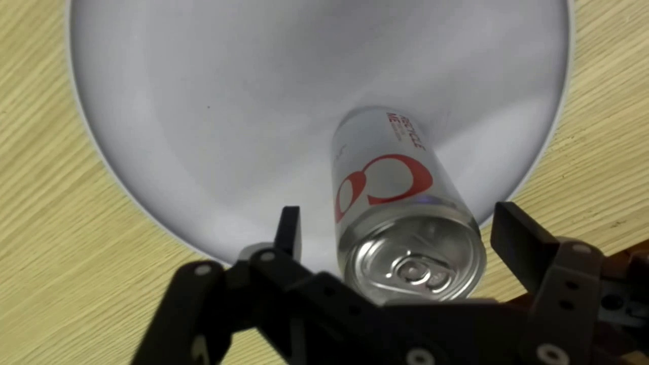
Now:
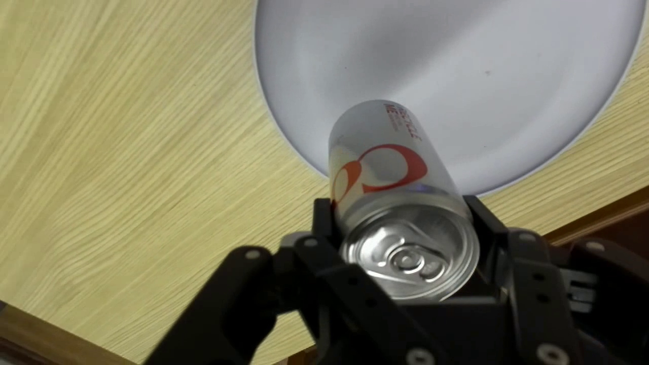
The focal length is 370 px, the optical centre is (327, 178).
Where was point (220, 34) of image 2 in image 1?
[34, 48]
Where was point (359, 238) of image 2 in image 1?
moved
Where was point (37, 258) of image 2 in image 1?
out of view
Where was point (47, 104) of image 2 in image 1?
out of view
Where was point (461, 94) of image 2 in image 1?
hidden
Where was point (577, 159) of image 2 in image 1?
hidden
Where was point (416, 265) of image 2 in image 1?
moved
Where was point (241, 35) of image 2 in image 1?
[64, 52]
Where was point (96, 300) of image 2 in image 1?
out of view
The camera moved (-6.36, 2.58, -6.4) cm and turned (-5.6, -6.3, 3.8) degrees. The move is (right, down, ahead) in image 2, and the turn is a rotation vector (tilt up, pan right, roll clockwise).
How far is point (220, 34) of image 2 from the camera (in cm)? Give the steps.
In image 1: (34, 48)
Lens distortion: small
Corrected for the turn = (34, 48) rotated by (5.6, 6.3, -3.8) degrees = (78, 36)
Disparity in x = 78 − 220 = -142 px
Pixels from centre = 78 − 327 = -249 px
Depth = (focal length × move right − pixels from centre × move ahead) ÷ disparity = (370 × (-6.36) − (-249) × (-6.4)) ÷ (-142) = (-2353.2 − 1593.6) ÷ (-142) = -3946.8 ÷ (-142) = 27.8 cm
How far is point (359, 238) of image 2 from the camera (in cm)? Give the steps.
In image 1: it moved, so can't triangulate
Depth by eye ≈ 13.7 cm
